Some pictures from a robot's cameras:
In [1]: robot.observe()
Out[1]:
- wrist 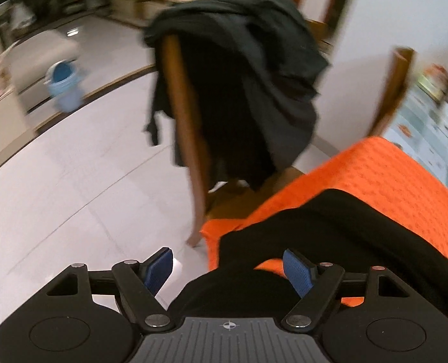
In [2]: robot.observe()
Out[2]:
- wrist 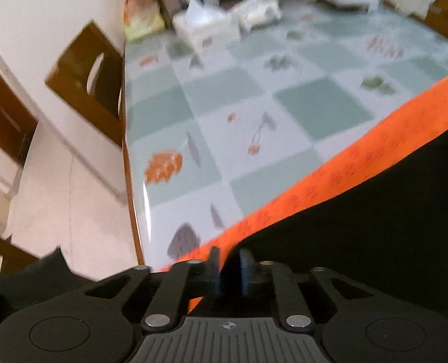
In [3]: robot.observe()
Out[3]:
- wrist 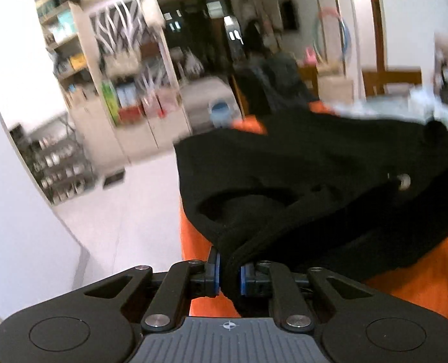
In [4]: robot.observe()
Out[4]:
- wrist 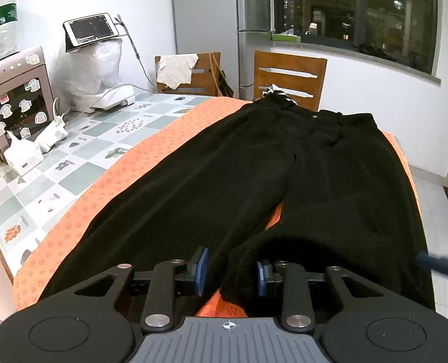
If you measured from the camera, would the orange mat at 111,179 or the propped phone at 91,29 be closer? orange mat
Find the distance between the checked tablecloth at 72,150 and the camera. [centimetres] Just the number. 57.6
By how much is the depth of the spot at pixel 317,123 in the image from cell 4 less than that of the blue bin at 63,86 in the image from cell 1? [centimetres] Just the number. 76.2
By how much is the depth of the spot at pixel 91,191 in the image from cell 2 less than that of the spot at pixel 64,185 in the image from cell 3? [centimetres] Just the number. 103.5
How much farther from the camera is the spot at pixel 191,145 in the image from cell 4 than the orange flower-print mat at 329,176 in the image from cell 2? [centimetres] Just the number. 28.9
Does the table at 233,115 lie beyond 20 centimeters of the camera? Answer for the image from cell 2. Yep
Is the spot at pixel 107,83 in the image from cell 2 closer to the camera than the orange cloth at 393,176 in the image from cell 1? Nope
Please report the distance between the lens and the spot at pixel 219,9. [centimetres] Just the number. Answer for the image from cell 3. 409.8
